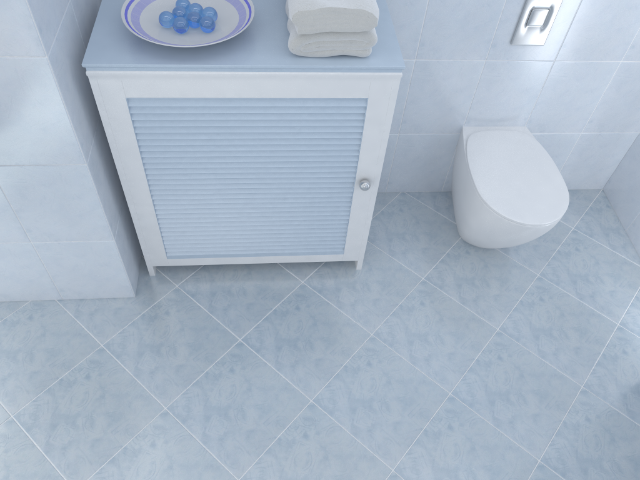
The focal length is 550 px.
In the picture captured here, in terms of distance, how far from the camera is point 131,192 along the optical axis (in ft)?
5.72

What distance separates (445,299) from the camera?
2.11 m

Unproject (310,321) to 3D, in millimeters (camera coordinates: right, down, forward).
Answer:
(-33, 296, 2013)

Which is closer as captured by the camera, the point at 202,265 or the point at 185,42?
the point at 185,42

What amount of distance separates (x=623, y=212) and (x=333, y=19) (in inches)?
67.3

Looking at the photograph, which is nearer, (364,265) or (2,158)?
(2,158)

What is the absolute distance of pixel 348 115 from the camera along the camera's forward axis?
158cm

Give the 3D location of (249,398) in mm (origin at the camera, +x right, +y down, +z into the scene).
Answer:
(-231, 520, 1818)

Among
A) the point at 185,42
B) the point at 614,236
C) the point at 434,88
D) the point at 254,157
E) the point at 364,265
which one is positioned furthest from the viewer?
the point at 614,236

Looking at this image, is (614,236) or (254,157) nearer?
(254,157)

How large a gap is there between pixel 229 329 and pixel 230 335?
0.09ft

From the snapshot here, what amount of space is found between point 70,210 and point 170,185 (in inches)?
11.8

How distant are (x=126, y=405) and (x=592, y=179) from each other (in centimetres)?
213

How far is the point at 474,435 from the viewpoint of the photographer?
179 centimetres

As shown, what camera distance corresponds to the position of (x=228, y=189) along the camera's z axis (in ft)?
5.82

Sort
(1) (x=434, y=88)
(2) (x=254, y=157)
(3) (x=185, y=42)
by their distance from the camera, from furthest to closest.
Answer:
(1) (x=434, y=88) → (2) (x=254, y=157) → (3) (x=185, y=42)

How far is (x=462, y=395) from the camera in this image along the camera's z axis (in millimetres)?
1871

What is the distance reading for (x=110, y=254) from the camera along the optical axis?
1823 mm

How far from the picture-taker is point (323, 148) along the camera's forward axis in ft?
5.46

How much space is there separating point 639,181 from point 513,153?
0.64m

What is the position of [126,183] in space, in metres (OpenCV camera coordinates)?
(-0.60, -0.17, 1.71)

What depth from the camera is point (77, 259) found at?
1.83m

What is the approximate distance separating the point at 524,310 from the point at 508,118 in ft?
2.44
